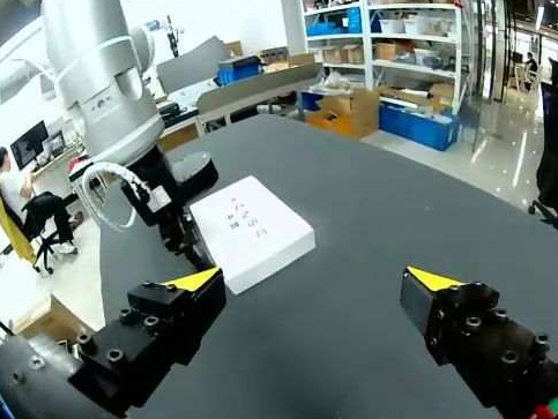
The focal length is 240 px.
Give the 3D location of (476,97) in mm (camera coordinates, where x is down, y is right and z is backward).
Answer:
(-1083, 1906, -1607)

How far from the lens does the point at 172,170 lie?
0.270 m

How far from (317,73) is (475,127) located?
1757 mm

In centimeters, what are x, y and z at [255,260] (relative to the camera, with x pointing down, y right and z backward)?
(6.7, -3.2, -31.8)

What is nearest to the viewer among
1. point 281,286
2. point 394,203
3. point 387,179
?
point 281,286

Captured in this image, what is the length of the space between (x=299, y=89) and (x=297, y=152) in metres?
2.071

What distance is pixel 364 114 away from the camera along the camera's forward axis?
2.158 meters

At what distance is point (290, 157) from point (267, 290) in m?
0.368

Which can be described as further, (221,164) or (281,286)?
(221,164)

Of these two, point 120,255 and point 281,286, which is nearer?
point 281,286

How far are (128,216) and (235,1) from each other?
11.854ft

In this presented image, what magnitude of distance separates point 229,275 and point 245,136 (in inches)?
22.18

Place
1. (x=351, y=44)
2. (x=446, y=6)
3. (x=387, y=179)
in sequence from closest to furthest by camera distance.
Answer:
(x=387, y=179) < (x=446, y=6) < (x=351, y=44)

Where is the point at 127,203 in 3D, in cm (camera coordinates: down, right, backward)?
(-0.6, -41.8, -57.6)

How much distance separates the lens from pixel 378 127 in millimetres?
2348

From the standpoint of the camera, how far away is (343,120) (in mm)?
2107

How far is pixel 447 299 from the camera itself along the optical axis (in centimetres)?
6.1

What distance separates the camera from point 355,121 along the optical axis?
2.131m

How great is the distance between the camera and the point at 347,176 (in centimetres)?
48.5

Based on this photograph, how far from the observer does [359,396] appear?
0.184 meters

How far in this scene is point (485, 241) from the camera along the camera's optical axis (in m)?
0.273

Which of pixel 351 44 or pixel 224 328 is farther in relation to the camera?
pixel 351 44

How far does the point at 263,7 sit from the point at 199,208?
12.559ft
